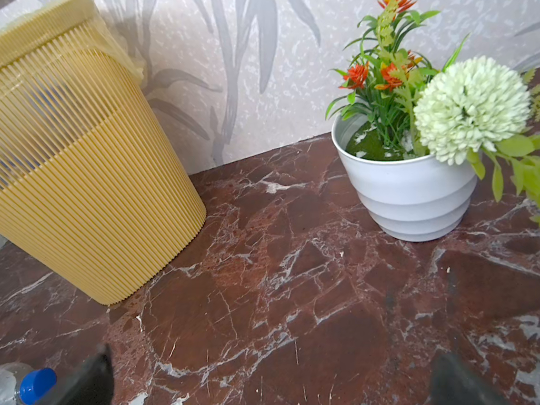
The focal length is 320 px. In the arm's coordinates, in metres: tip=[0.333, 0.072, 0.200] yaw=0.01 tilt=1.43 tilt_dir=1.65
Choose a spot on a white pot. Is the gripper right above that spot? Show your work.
White pot: at (414, 193)
Spot straight below the gripper: below the image
Gap right in the image ≈ 0.089 m
Gap up in the image ≈ 0.164 m
Image right, in the arm's axes = (cos(yaw), sin(yaw)) = (cos(0.01), sin(0.01)) = (1.000, 0.010)
Image up, in the arm's axes = (-sin(yaw), cos(yaw)) = (-0.010, 1.000)
Move = gap right × image right + gap up × image up = 0.089 × (1.000, 0.010) + 0.164 × (-0.010, 1.000) = (0.087, 0.165) m
New position = tip + move = (0.333, 0.072) + (0.087, 0.165) = (0.420, 0.237) m
Distance to move = √(0.087² + 0.165²) = 0.187 m
Lined up (within 0.02 m)? 0.187 ≥ 0.02, so no
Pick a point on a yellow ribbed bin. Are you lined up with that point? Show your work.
Yellow ribbed bin: at (20, 138)
Spot straight below the gripper: below the image
Gap right in the image ≈ -0.238 m
Gap up in the image ≈ 0.233 m
Image right, in the arm's axes = (cos(yaw), sin(yaw)) = (cos(0.01), sin(0.01)) = (1.000, 0.010)
Image up, in the arm's axes = (-sin(yaw), cos(yaw)) = (-0.010, 1.000)
Move = gap right × image right + gap up × image up = -0.238 × (1.000, 0.010) + 0.233 × (-0.010, 1.000) = (-0.240, 0.231) m
New position = tip + move = (0.333, 0.072) + (-0.240, 0.231) = (0.093, 0.303) m
Distance to move = √((-0.240)² + 0.231²) = 0.333 m
Lined up (within 0.02 m)? 0.333 ≥ 0.02, so no
